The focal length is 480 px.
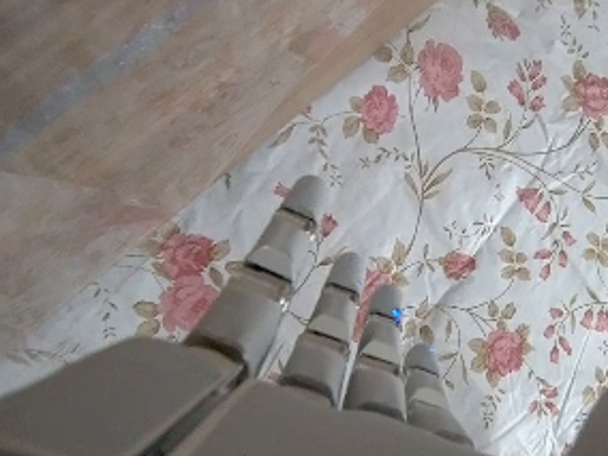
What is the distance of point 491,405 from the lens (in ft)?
1.78

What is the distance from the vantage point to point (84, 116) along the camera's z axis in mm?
307

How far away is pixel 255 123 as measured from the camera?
497mm

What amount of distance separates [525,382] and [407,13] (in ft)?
1.42

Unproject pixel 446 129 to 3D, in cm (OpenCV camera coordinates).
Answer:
(17.8, -11.4, 58.7)

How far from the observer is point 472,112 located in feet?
1.93

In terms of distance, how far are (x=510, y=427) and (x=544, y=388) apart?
0.221 feet

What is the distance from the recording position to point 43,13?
0.771 ft

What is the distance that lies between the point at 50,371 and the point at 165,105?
1.053ft

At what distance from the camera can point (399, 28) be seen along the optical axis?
1.892ft

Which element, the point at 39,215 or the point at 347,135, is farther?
the point at 347,135

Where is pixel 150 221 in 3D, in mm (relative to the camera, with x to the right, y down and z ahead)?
(-137, -2, 508)

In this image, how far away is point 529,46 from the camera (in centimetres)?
59.1

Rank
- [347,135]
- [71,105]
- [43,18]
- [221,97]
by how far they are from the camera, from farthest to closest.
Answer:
1. [347,135]
2. [221,97]
3. [71,105]
4. [43,18]

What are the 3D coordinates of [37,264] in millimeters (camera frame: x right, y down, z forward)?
(-187, 29, 411)

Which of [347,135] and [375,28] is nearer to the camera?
[375,28]

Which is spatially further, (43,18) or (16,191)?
(16,191)

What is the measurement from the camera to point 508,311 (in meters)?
0.57

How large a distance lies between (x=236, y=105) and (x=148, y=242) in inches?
8.00

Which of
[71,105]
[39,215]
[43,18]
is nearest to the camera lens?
[43,18]

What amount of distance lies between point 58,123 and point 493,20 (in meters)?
0.51

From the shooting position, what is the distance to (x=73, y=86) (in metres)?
0.28

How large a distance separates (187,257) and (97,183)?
0.21 metres
